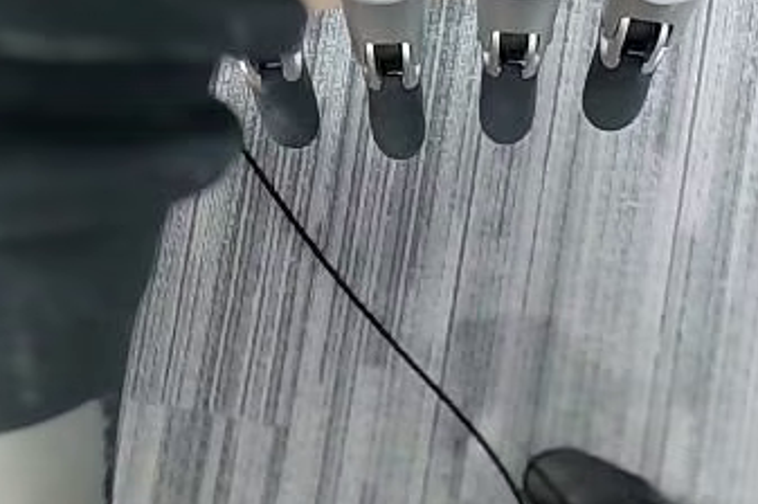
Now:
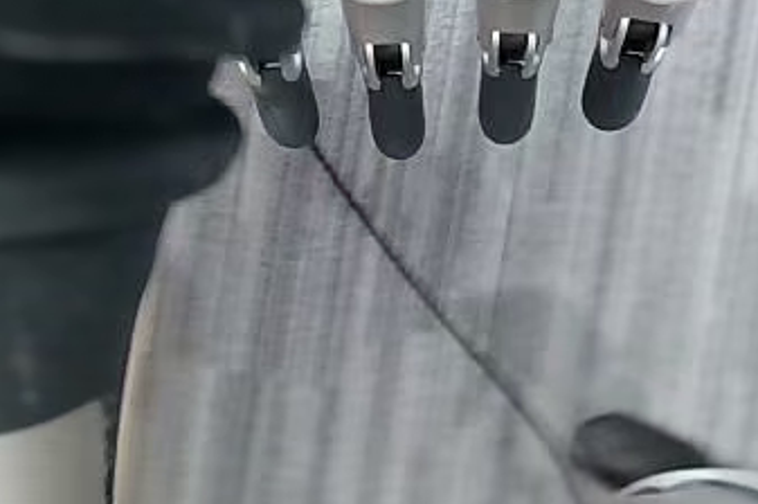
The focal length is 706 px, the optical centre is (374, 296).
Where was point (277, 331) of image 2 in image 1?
[228, 366]
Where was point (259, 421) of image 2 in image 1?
[209, 459]
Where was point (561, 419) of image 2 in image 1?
[511, 453]
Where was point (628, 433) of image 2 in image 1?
[578, 467]
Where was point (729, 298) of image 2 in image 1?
[675, 330]
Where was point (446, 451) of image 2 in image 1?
[398, 487]
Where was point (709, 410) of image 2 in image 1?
[656, 444]
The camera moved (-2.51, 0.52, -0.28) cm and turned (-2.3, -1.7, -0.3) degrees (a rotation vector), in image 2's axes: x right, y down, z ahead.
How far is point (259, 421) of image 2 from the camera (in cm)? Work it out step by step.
Match in image 1: (209, 459)
Lens distortion: small
With the camera's turn undone = (209, 459) rotated by (2.3, 1.7, 0.3) degrees = (231, 428)
Disparity in x = 231 - 259 = -28 px
Pixels from centre = 231 - 374 = -143 px
Depth = (focal length * move right - pixels from centre * move ahead) / disparity = (706 * (-2.51) - (-143) * (-0.28)) / (-28) = (-1772.06 - 40.04) / (-28) = -1812.1 / (-28) = 64.7 cm
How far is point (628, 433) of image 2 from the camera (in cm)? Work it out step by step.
Match in image 1: (578, 467)
Lens distortion: small
With the camera's turn undone = (578, 467) rotated by (2.3, 1.7, 0.3) degrees = (598, 440)
Disparity in x = 598 - 628 = -30 px
Pixels from centre = 598 - 374 = 224 px
Depth = (focal length * move right - pixels from centre * move ahead) / disparity = (706 * (-2.51) - 224 * (-0.28)) / (-30) = (-1772.06 - (-62.72)) / (-30) = -1709.34 / (-30) = 57.0 cm
